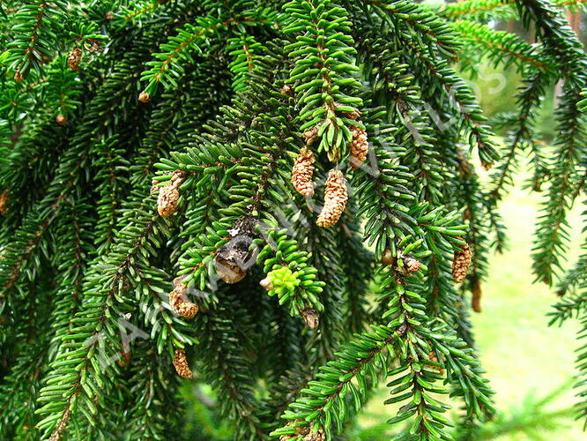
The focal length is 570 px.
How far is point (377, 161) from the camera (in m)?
0.227
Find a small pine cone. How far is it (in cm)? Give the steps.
Location: (333, 199)
Opposite edges: (327, 227), (339, 170)
Size in the image = √((339 − 327)² + (227 − 170)²) = 58 px
Real size ≈ 2.2 cm
Depth = focal length × real size / size in the image = 570 × 2.2 / 58 = 21.6 cm
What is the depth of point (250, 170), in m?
0.225
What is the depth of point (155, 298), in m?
0.236
